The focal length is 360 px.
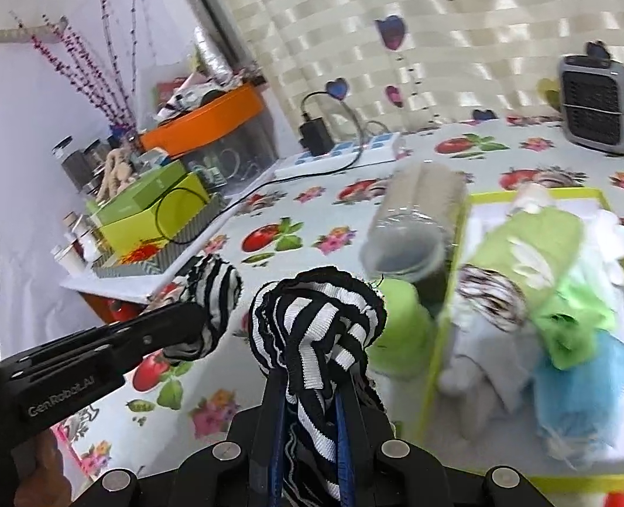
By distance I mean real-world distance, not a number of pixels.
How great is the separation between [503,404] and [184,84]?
0.807 meters

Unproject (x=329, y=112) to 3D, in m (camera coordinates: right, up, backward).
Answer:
(0.037, 0.301, -0.724)

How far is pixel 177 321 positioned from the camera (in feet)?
0.584

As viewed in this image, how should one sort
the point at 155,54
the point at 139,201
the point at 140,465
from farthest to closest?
the point at 155,54, the point at 139,201, the point at 140,465

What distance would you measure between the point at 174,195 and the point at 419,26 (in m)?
0.562

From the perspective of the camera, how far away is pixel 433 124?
65.1 centimetres

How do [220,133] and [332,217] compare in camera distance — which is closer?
[332,217]

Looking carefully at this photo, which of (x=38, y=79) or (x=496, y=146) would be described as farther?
(x=38, y=79)

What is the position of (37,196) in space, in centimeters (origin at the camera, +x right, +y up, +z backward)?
(-90.6, 21.7, -93.4)

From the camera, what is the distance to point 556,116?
50.5 cm

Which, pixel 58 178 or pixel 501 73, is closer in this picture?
pixel 501 73

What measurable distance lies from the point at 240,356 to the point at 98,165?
104.3 centimetres

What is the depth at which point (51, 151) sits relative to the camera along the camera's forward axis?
951mm

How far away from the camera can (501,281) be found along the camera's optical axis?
0.183 m

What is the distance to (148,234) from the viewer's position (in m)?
0.694

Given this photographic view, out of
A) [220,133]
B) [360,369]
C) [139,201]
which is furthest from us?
[220,133]

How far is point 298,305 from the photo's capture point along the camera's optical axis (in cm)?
11.8

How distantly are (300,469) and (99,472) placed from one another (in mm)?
335

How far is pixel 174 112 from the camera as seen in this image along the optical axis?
701mm

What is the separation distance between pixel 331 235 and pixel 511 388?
321 millimetres

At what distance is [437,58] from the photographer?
0.541 metres

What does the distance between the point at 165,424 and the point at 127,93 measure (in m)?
0.925

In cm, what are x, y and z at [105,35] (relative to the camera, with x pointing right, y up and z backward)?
(-60.6, 67.6, -80.4)
